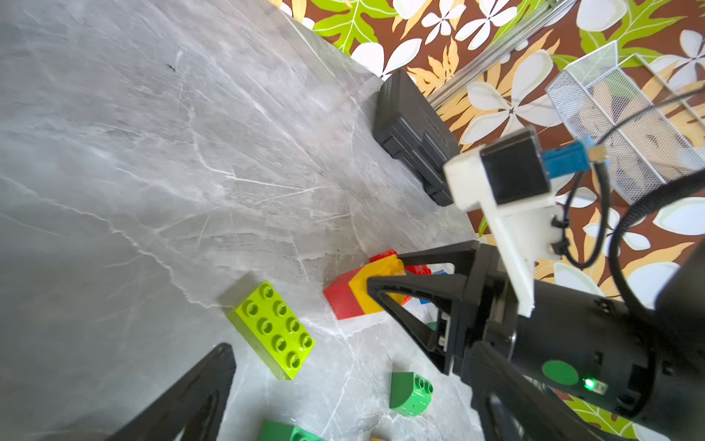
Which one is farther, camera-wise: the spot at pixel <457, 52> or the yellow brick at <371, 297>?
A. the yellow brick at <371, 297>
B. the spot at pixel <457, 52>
B
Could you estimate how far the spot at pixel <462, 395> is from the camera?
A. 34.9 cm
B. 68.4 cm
A
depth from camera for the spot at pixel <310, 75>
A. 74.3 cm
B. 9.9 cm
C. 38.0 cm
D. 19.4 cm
C
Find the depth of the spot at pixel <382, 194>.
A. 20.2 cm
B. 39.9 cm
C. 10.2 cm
B
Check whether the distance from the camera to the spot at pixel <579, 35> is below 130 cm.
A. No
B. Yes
B
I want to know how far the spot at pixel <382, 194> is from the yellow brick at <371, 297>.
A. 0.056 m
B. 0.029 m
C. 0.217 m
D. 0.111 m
C
